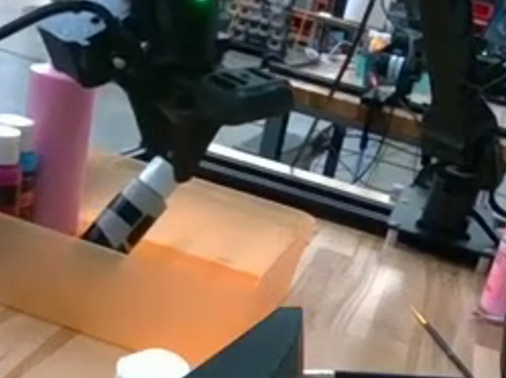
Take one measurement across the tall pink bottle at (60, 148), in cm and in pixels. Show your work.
Real size ≈ 3.9 cm
Opposite edges: (35, 147), (87, 151)
Apparent size = sqrt((87 - 35)^2 + (151 - 147)^2) = 52 px
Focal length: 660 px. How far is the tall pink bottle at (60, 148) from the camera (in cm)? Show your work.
Depth = focal length * real size / apparent size = 660 * 3.9 / 52 = 49.5 cm
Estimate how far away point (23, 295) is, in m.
0.439
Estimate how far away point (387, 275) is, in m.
0.674
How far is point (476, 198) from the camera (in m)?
0.796
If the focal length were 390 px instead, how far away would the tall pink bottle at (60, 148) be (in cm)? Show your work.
Depth = focal length * real size / apparent size = 390 * 3.9 / 52 = 29.2 cm
